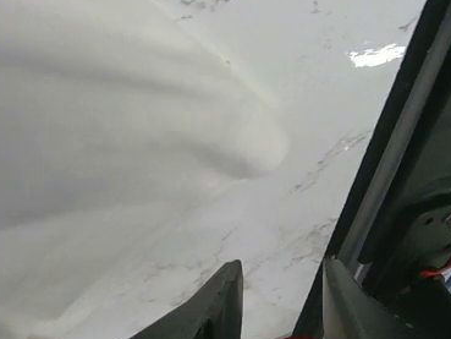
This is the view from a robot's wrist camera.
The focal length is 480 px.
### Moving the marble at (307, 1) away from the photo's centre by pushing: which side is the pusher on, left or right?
Left.

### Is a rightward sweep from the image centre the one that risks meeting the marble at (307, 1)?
Yes.

